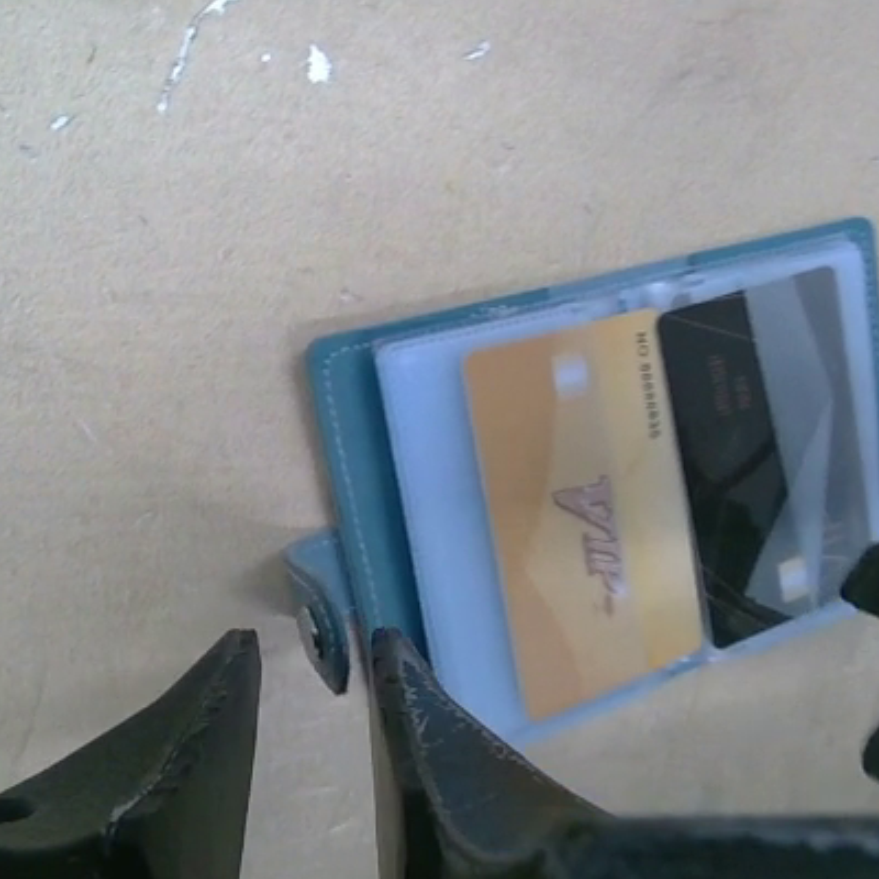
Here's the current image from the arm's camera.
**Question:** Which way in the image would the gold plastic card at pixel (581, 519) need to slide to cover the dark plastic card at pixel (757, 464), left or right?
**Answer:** right

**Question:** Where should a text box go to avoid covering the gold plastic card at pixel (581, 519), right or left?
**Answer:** left

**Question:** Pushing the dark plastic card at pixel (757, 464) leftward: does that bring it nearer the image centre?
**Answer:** yes

